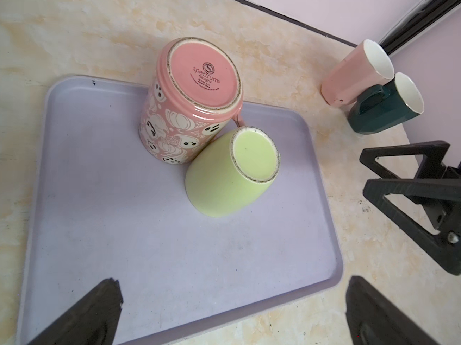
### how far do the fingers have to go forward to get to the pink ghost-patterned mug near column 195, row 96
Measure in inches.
approximately 6 inches

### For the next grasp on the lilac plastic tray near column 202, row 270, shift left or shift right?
left

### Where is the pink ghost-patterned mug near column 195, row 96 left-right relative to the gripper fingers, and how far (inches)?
left: 1 inch

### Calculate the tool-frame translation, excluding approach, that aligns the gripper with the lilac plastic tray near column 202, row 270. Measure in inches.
left: 1 inch; down: 6 inches

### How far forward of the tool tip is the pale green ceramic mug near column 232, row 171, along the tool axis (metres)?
approximately 0.13 metres

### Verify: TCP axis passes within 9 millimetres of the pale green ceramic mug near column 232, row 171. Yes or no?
no

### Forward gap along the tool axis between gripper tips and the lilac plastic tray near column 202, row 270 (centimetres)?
approximately 12 centimetres

